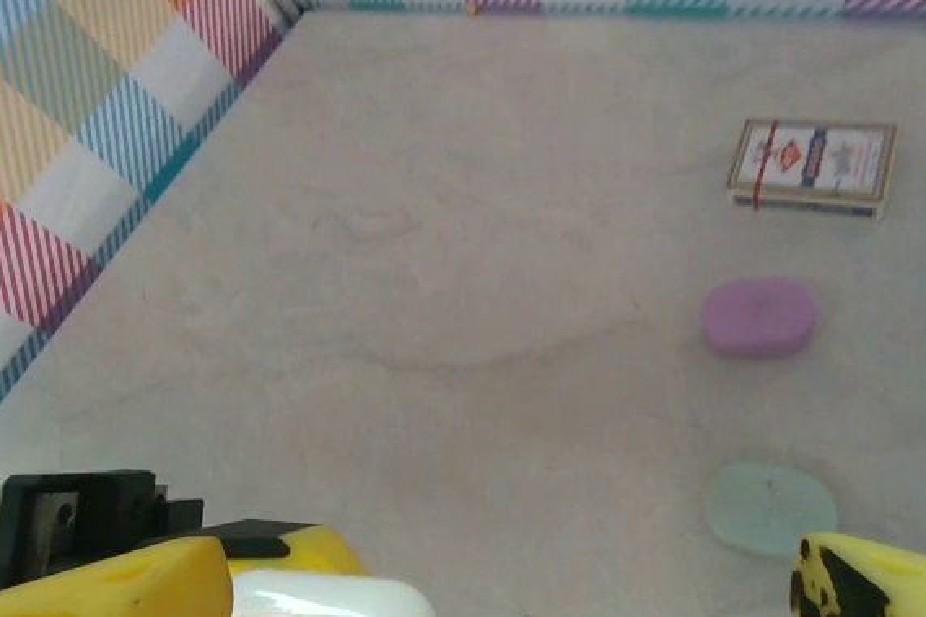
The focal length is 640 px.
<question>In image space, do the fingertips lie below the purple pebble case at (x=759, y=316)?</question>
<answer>yes</answer>
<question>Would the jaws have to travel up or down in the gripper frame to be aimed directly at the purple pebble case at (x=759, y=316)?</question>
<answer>down</answer>
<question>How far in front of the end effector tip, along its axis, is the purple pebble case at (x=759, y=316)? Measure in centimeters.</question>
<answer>about 24.5 cm</answer>
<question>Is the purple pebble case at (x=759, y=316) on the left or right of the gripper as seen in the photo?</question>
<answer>right</answer>
